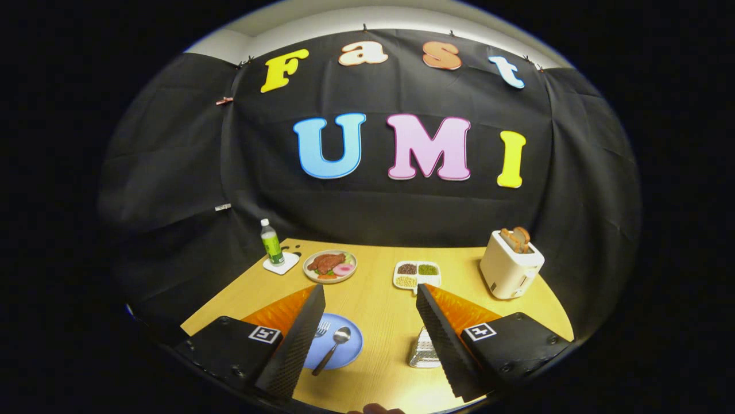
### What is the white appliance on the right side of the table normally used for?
Toasting bread

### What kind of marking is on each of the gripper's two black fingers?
A black-and-white square tag

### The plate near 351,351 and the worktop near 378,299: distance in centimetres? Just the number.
20.7

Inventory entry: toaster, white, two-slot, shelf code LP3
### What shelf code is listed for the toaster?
LP3

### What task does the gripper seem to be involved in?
It seems to be handling food and tableware on a table set for a meal.

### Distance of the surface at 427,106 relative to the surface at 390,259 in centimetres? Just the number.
72.3

